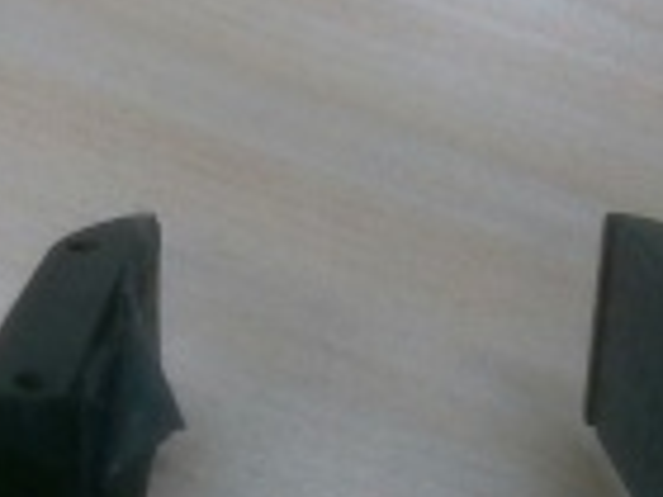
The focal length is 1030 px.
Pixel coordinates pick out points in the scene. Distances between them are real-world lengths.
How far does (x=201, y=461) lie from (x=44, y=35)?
0.260ft

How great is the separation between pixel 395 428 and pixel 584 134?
58mm

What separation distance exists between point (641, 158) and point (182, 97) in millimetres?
74

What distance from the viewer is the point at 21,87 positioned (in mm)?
166

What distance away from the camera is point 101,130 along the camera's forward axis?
0.533 ft

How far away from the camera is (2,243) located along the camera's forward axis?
0.497 feet

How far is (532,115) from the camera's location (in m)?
0.167

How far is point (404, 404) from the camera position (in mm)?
143

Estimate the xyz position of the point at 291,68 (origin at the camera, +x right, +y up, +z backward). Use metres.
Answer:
(-0.007, 0.030, -0.170)

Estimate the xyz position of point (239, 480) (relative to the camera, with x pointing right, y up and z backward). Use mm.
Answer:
(-12, -31, -136)

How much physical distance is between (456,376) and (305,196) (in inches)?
1.42

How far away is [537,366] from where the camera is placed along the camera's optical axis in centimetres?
14.6

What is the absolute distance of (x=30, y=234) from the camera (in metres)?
0.152

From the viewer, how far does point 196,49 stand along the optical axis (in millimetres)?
171

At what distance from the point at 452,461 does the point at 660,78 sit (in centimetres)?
7.6

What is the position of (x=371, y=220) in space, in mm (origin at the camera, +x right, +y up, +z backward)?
(6, 4, -157)

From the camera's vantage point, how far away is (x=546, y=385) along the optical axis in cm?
14.5
